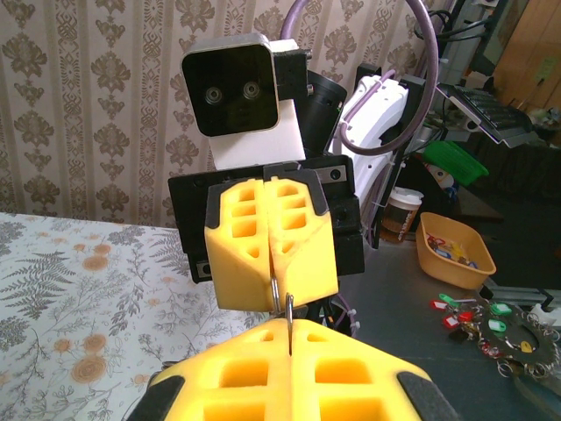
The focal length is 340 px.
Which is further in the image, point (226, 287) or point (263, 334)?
point (226, 287)

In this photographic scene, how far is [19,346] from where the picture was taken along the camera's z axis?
445 mm

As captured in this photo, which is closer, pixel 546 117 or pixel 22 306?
pixel 22 306

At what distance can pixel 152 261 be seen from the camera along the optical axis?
0.643m

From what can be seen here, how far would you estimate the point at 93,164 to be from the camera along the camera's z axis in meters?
0.715

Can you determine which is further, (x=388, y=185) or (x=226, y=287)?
(x=388, y=185)

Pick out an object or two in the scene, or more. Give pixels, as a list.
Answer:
- orange bowl (453, 253)
- thin metal wire (288, 309)

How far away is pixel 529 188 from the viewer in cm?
363.4

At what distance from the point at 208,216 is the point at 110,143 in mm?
661

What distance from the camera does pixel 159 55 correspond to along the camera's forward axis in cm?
63.2

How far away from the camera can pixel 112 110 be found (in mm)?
667

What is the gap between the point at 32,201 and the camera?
736 mm

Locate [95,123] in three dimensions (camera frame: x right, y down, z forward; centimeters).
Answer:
(-37.5, -17.5, 67.4)

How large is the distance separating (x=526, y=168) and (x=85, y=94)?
412.9 centimetres

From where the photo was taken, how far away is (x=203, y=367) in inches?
2.64

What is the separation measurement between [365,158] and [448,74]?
383mm

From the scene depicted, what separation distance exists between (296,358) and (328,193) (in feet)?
0.436

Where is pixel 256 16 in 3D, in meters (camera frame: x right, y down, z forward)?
(-0.050, -0.359, 0.625)
